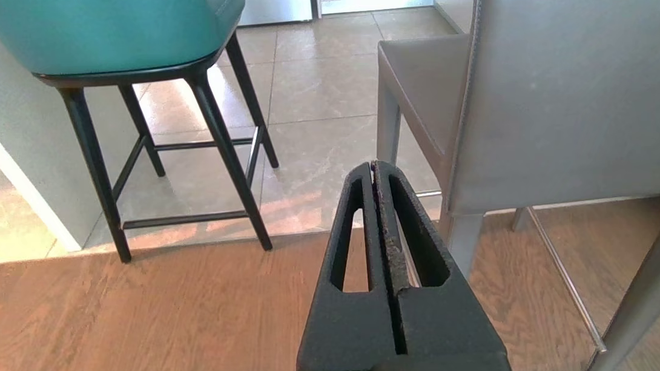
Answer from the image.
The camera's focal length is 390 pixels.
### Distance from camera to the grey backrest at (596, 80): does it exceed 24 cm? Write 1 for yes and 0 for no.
1

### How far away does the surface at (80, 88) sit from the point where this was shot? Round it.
83 cm.

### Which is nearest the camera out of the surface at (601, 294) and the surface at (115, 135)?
The surface at (601, 294) is closer to the camera.

